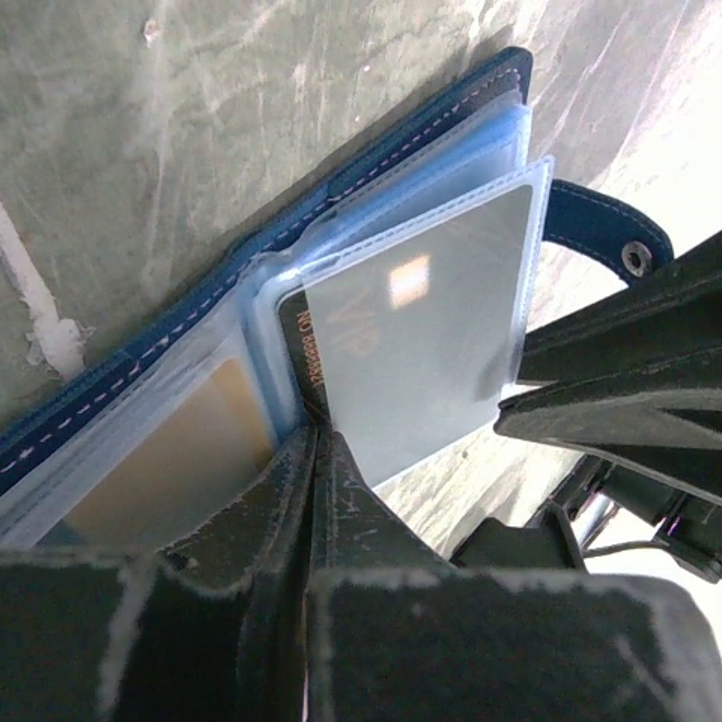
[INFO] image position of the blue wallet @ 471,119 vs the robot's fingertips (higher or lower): higher
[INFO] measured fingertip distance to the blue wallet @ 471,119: 76 mm
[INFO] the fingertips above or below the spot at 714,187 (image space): below
